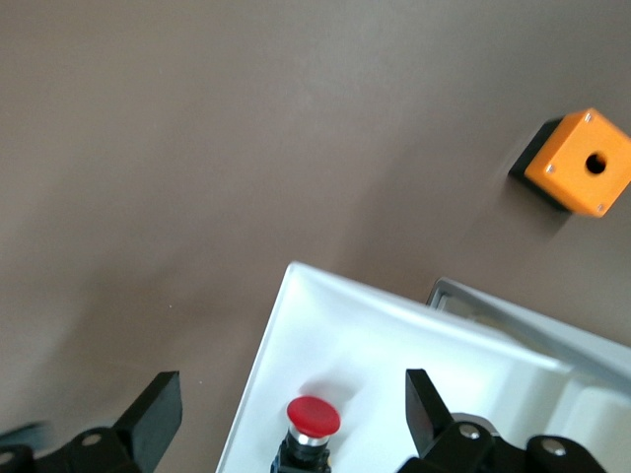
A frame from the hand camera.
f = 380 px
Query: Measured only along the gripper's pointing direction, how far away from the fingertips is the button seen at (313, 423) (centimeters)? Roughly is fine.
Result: 8
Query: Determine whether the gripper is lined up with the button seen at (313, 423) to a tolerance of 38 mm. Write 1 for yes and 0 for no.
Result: 0
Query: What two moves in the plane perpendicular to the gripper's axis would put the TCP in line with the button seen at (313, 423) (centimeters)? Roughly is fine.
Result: right: 1, then down: 8
